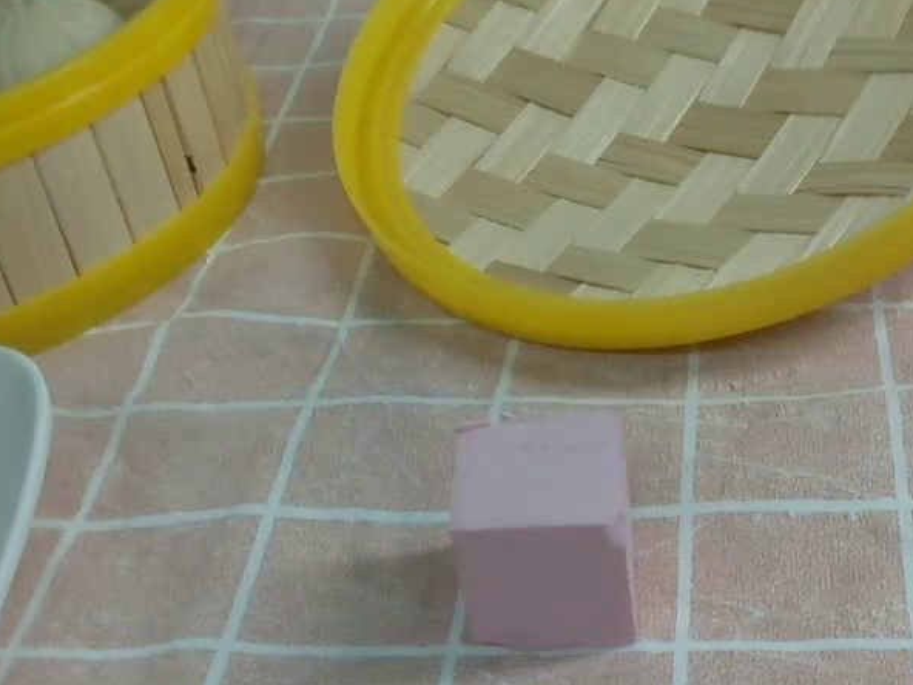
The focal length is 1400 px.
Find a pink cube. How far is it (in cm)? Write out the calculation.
Pixel: (543, 537)
Edges: (534, 418), (548, 651)
Size in pixels = sqrt((548 - 534)**2 + (651 - 418)**2) = 233 px
Actual size ~ 4.8 cm
Depth = focal length * actual size / size in pixels = 1400 * 4.8 / 233 = 28.8 cm
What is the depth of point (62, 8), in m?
0.399
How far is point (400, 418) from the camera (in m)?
0.349
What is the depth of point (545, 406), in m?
0.345
